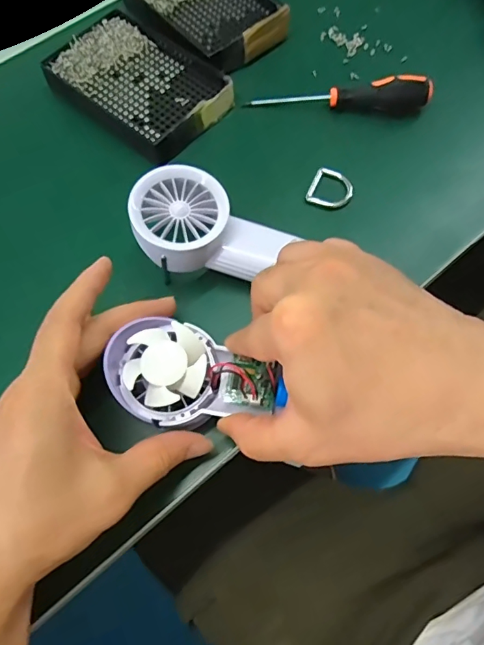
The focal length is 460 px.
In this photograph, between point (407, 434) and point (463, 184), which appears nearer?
point (407, 434)

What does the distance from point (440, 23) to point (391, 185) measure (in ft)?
0.528

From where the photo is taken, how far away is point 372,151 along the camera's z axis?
391 mm

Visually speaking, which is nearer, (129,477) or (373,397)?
(373,397)

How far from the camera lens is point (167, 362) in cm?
25.8

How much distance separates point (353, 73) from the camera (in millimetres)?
403

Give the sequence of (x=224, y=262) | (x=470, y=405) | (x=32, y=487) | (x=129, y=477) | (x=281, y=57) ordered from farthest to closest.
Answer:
1. (x=281, y=57)
2. (x=224, y=262)
3. (x=129, y=477)
4. (x=32, y=487)
5. (x=470, y=405)

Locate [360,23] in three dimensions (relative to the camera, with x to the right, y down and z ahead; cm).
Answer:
(10.8, -27.1, 42.4)

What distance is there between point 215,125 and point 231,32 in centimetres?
9.2

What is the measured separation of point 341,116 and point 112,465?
1.063ft

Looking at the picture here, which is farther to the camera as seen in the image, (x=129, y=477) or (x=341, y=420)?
(x=129, y=477)

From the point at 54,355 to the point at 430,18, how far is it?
43.5cm

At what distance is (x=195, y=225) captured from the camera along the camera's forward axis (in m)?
0.296

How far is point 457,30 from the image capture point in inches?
16.22

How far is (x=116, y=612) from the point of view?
93.7 centimetres

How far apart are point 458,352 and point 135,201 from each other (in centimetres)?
20.9

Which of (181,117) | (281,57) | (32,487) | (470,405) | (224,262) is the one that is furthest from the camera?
(281,57)

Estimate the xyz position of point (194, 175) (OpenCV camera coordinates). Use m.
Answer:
(-0.031, -0.096, 0.303)

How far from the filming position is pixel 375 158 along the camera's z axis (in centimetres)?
39.2

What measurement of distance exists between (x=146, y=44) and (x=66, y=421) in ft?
1.100

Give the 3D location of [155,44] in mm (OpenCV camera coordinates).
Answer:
(-74, -237, 398)

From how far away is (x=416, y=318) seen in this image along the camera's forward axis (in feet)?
0.641

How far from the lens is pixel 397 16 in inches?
16.66
